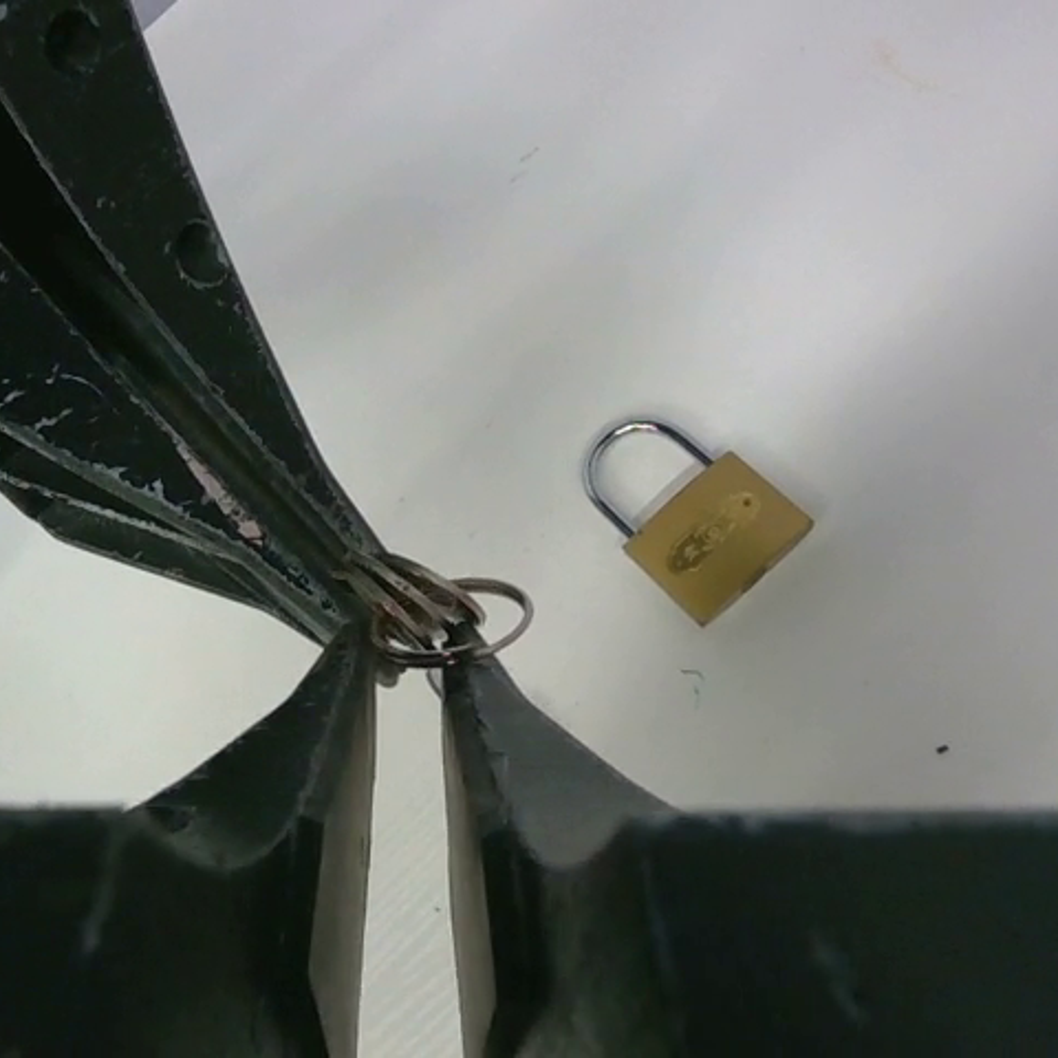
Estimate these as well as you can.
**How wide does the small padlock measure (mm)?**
Probably around 65mm.

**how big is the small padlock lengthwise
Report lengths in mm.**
That's around 103mm.

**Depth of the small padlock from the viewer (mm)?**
422mm, roughly.

